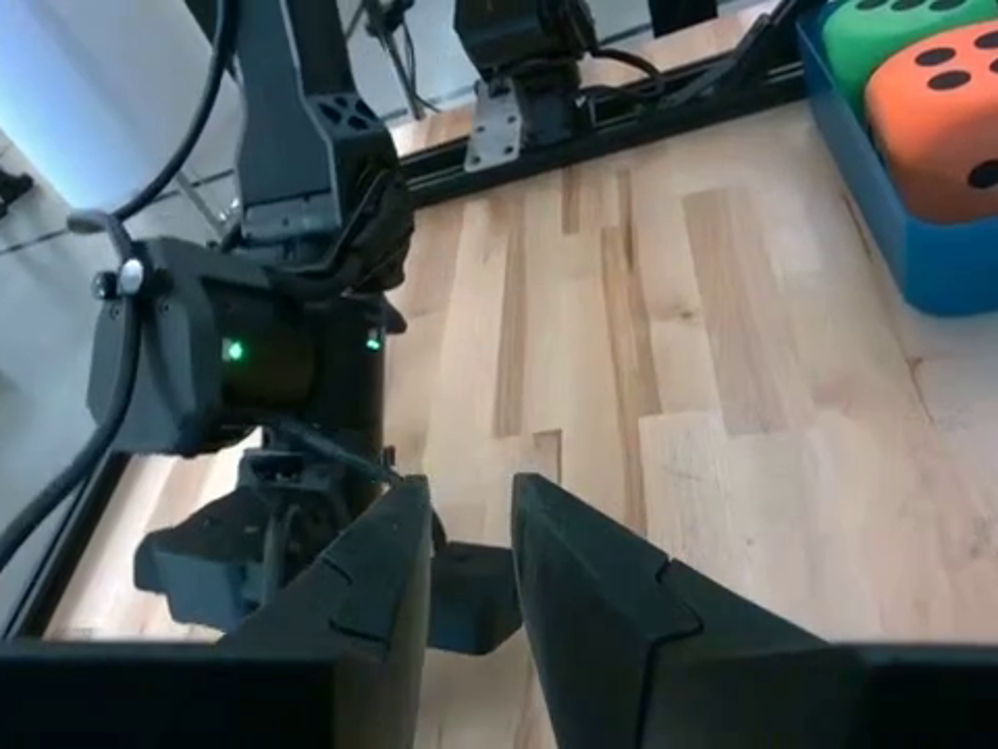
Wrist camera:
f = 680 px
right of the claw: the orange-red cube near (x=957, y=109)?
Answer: Yep
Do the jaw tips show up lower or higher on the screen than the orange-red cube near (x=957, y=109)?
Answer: Lower
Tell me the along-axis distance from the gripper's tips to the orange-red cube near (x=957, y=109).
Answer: 25.7 centimeters
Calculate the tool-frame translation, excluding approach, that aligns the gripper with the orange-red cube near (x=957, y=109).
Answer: Right by 25.7 centimeters, up by 6.9 centimeters
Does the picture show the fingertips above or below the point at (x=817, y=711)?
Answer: Above
